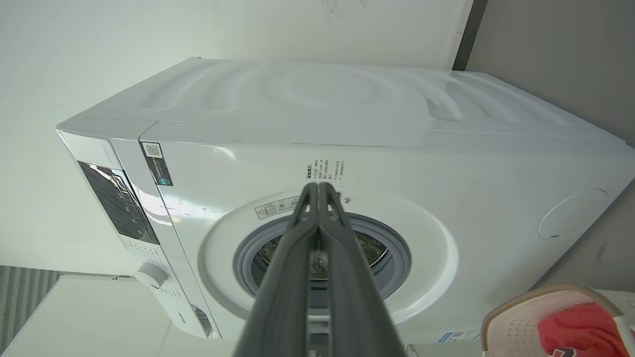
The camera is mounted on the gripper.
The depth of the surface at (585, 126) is 40.8 centimeters.
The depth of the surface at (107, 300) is 127.7 centimeters.
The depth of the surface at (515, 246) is 41.8 centimeters.
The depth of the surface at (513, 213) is 37.1 centimeters.
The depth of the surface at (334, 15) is 73.9 centimeters.
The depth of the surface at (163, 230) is 38.5 centimeters.
